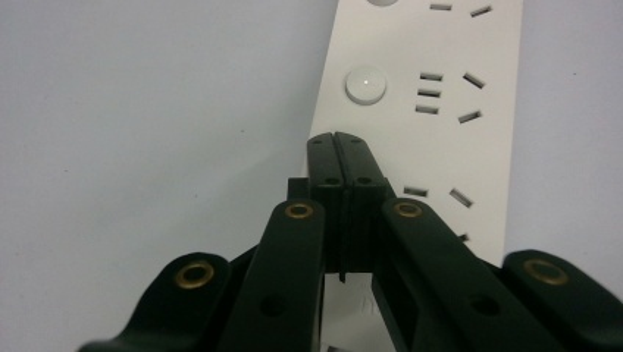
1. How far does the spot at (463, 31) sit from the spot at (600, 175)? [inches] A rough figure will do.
3 inches
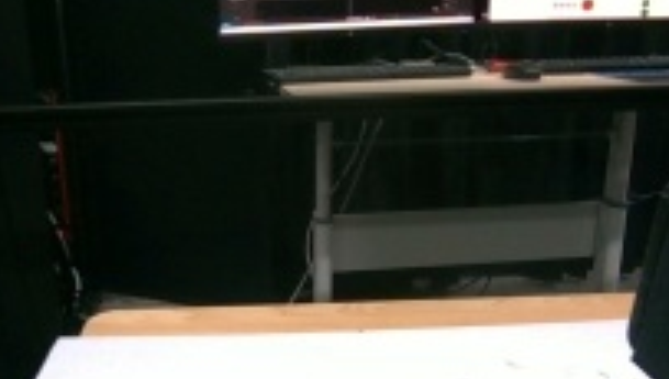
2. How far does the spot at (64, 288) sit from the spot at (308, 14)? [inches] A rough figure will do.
36 inches
